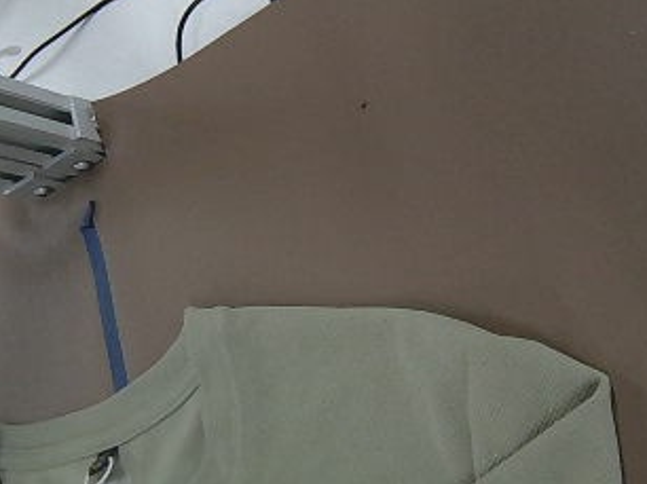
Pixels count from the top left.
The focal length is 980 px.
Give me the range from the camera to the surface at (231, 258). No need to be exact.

Its depth is about 0.50 m.

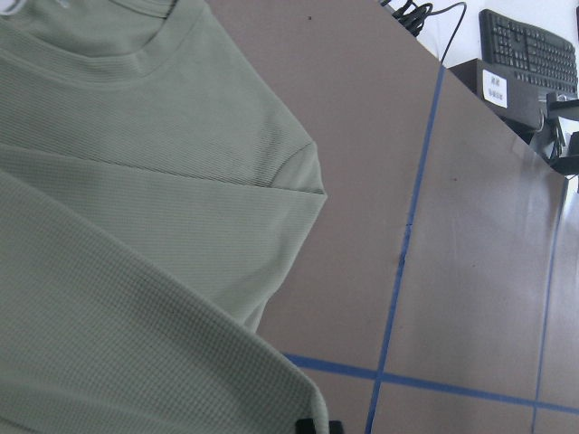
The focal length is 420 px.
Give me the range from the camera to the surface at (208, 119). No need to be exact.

Its depth is about 0.35 m.

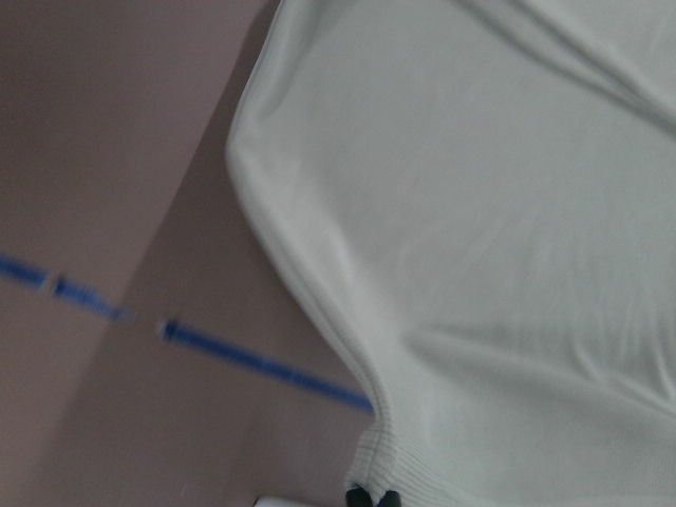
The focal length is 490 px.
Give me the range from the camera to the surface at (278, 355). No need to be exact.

Its depth is about 0.33 m.

